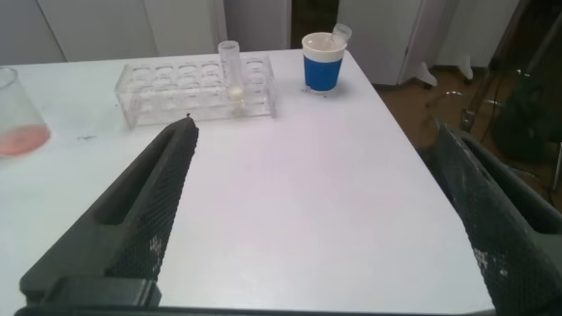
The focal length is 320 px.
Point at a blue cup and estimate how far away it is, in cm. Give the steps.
Location: (323, 45)
Edges: (312, 89), (327, 33)
Size in pixels = √((327 − 312)² + (89 − 33)²) = 58 px
Physical size ≈ 10.1 cm
Distance = focal length × physical size / size in pixels = 320 × 10.1 / 58 = 55.7 cm
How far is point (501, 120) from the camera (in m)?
1.45
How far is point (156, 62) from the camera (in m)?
0.65
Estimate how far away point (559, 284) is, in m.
0.06
